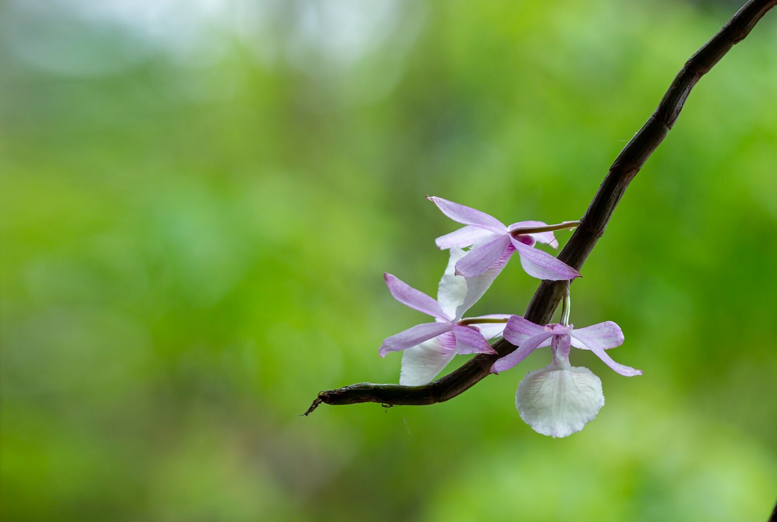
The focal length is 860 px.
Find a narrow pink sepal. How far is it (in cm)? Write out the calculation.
Pixel: (413, 336)
Opposite edges: (378, 350), (452, 323)
Span in the image = √((452 - 378)² + (350 - 323)²) = 79 px
Real span ≈ 2.2 cm
Depth = focal length × real span / span in the image = 860 × 2.2 / 79 = 23.9 cm
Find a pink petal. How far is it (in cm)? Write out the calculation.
Pixel: (468, 215)
Opposite edges: (427, 198), (507, 230)
Span in the image = √((507 - 427)² + (230 - 198)²) = 86 px
Real span ≈ 2.5 cm
Depth = focal length × real span / span in the image = 860 × 2.5 / 86 = 25.0 cm
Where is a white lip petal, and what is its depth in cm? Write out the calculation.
Pixel: (559, 399)
Opposite edges: (516, 405), (602, 392)
Span in the image = √((602 - 516)² + (405 - 392)²) = 87 px
Real span ≈ 2.3 cm
Depth = focal length × real span / span in the image = 860 × 2.3 / 87 = 22.7 cm
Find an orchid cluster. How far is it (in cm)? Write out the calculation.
Pixel: (458, 333)
Opposite edges: (428, 198), (598, 410)
Span in the image = √((598 - 428)² + (410 - 198)²) = 272 px
Real span ≈ 7.6 cm
Depth = focal length × real span / span in the image = 860 × 7.6 / 272 = 24.0 cm
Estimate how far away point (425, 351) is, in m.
0.25
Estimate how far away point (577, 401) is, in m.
0.23
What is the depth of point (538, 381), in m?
0.23
